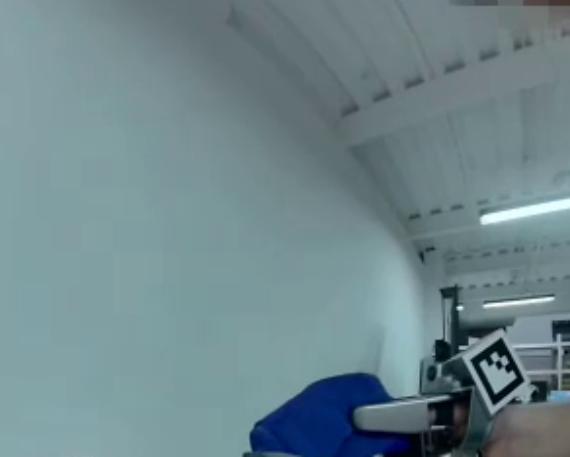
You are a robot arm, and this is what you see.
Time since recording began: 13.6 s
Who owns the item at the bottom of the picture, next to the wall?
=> The photo can't tell me that.
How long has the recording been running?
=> 13.6 seconds
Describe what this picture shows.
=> A gripper with a black-and-white square marker is next to a blue, fabric-like item, with a large pale wall and a white ceiling with strip lights behind.
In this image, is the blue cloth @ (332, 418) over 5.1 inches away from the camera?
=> yes
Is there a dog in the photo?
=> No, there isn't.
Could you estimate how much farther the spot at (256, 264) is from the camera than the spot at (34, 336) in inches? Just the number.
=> 21
